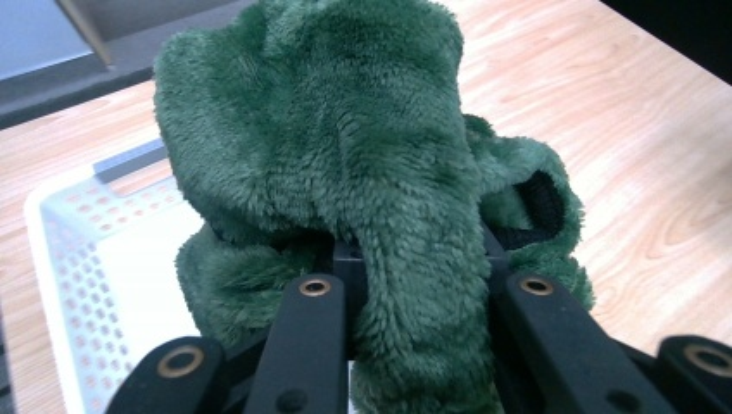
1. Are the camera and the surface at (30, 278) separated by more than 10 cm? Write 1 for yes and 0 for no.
1
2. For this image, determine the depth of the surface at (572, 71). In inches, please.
The depth is 18.6 in.
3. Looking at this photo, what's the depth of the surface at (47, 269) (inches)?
Roughly 9.7 in from the viewpoint.
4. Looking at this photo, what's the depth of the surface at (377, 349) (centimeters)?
About 7.1 cm from the camera.
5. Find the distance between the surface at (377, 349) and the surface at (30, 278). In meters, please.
About 0.382 m.
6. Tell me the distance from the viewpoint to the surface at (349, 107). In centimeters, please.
About 7.9 cm.
